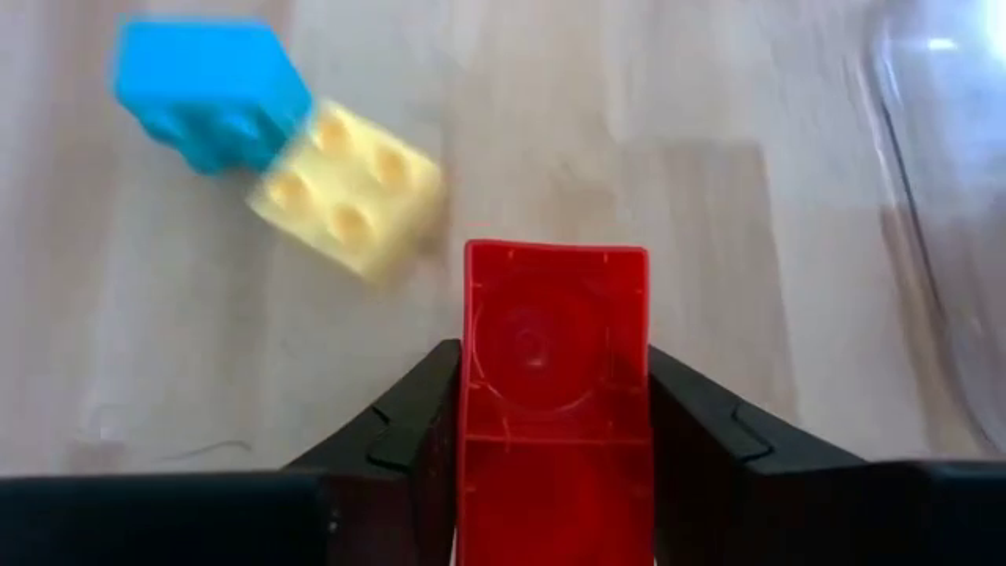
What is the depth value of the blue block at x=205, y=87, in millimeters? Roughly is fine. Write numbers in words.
One hundred eight millimetres
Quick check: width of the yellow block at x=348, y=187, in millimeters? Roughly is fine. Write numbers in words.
Forty millimetres
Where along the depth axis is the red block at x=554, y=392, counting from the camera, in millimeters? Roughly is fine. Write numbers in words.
Eighty-two millimetres
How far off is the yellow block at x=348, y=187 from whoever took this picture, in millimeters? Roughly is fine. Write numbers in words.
One hundred fifteen millimetres
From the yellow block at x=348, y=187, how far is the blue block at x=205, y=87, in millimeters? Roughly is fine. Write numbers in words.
Thirty-six millimetres
